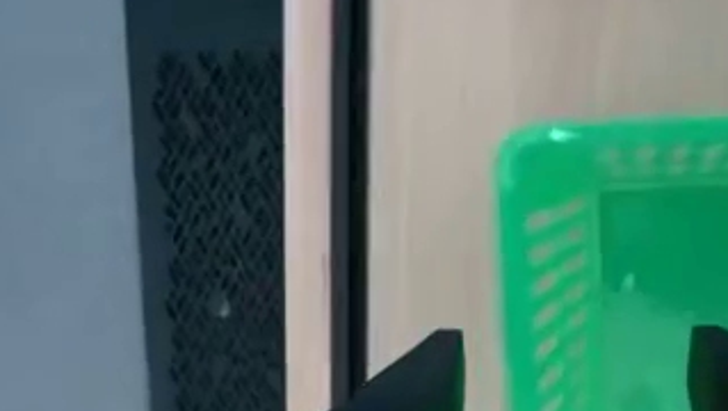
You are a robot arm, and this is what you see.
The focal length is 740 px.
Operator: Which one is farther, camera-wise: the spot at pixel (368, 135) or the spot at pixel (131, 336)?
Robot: The spot at pixel (131, 336).
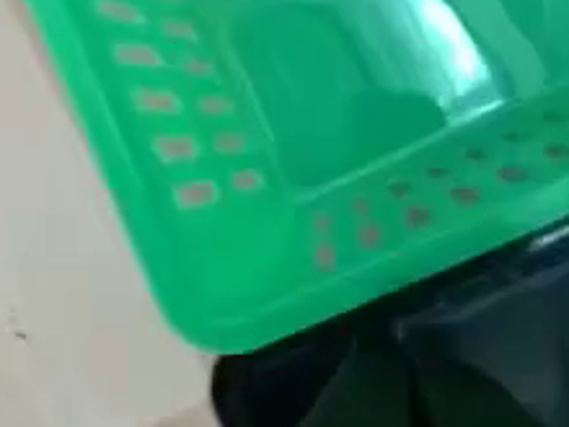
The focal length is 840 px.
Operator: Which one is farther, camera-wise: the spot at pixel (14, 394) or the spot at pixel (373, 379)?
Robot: The spot at pixel (14, 394).
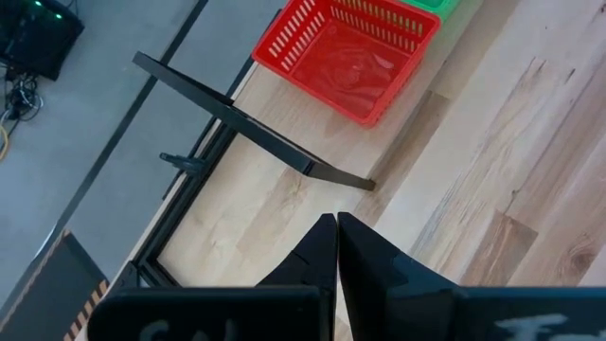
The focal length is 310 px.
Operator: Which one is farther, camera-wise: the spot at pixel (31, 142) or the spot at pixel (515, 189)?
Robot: The spot at pixel (31, 142).
